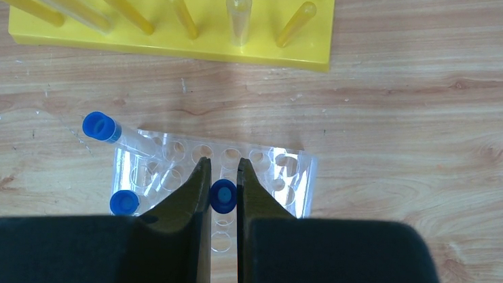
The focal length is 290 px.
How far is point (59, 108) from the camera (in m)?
0.22
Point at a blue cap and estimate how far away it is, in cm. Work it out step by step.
Location: (125, 201)
Edge pixels: (110, 202), (139, 202)
Size in the image = 139 - 110 = 29 px
Physical size ~ 1.4 cm
Depth = focal length * physical size / size in the image = 290 * 1.4 / 29 = 14.0 cm
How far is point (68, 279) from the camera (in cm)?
3.0
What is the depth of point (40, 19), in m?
0.20
